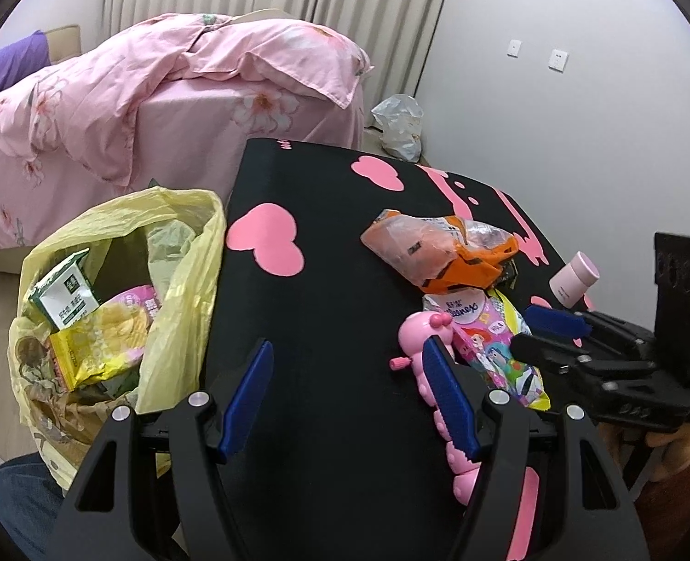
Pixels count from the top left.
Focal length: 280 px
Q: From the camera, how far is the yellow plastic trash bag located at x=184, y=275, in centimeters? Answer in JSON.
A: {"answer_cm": 16.6}
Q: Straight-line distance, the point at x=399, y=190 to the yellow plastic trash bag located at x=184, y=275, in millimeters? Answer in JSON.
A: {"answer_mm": 283}
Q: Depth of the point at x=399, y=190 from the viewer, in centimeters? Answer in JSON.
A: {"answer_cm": 35.4}
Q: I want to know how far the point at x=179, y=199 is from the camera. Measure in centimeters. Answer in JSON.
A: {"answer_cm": 23.3}
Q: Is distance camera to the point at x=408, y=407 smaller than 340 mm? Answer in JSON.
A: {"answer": true}
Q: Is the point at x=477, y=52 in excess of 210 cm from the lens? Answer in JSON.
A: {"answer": false}
